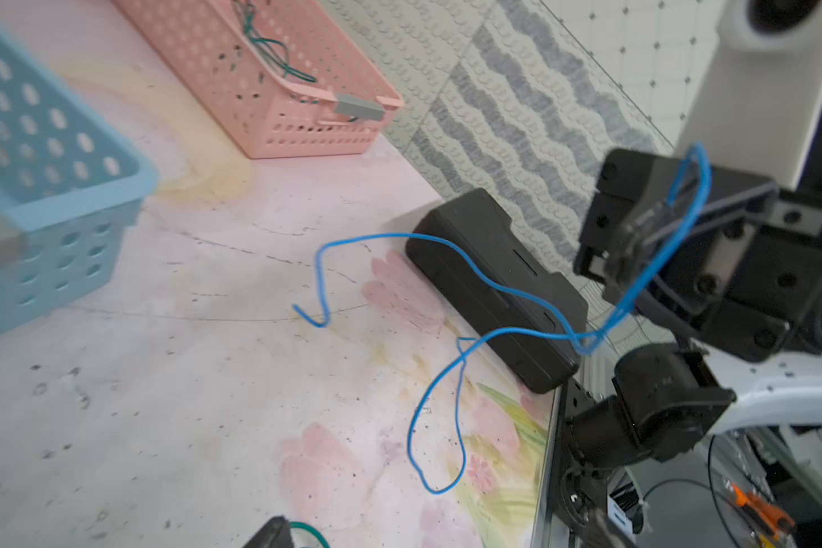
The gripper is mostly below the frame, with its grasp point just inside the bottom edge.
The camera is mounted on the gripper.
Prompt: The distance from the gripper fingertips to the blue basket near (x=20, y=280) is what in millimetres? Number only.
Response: 199

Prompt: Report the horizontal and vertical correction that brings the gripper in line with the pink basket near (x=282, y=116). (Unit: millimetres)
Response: left by 139, then up by 90

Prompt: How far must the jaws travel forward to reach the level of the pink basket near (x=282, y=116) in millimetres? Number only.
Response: 321

